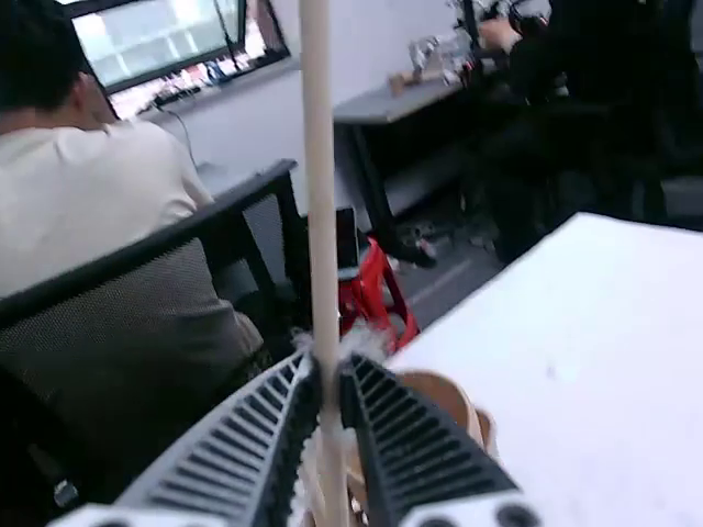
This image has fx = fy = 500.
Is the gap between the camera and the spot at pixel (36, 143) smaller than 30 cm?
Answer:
no
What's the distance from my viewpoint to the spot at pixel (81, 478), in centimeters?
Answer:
68.6 cm from the camera.
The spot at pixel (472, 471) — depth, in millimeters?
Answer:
I'd say 89 mm.
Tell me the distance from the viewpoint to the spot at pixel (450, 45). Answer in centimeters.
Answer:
Its depth is about 179.2 cm.
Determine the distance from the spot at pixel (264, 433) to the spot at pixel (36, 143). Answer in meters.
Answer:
The distance is about 0.710 m.
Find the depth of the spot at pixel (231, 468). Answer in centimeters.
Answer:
It's about 9.0 cm away.
